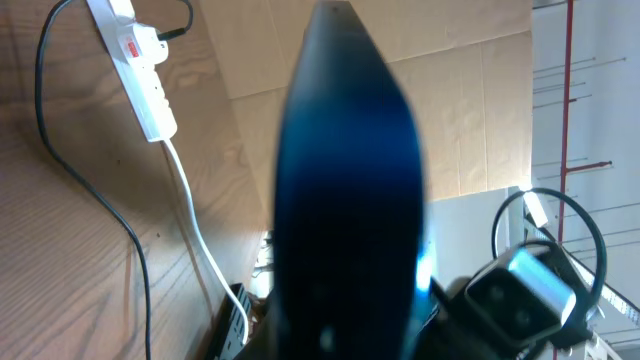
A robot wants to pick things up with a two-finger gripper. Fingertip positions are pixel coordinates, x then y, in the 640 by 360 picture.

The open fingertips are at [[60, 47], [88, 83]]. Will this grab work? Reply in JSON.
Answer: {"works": false, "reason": "misses"}

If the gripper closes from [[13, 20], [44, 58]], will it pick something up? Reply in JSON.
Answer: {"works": true}

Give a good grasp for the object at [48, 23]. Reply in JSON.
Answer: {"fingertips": [[10, 35], [53, 53]]}

